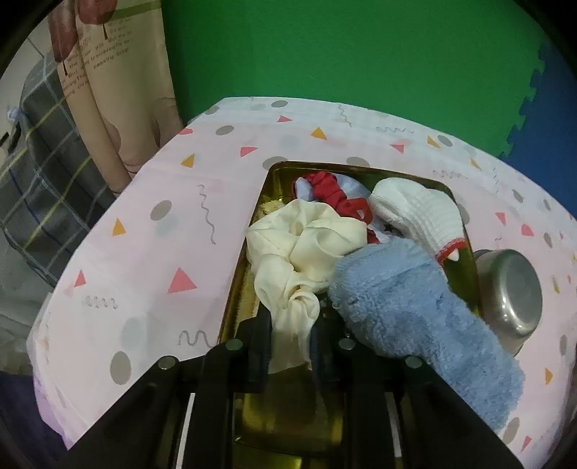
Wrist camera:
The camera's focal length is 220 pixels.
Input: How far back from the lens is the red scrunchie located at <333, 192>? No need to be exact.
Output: I'd estimate 157 mm.
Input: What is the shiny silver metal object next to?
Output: The gold tray
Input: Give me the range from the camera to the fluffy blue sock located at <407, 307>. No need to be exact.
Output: It's roughly 71 mm from the lens.
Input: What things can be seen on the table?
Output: There is a gold tray holding a cream scrunchie, a red scrunchie, a fuzzy blue cloth item and a white knitted item with a red edge, with a silver metal object beside it.
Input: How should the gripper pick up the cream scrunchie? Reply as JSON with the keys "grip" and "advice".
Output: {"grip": "gentle pinch", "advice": "Close on a fold of the fabric and lift straight up so it doesn't drag the other items along."}
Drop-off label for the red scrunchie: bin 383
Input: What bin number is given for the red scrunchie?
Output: The red scrunchie should go in bin 383.
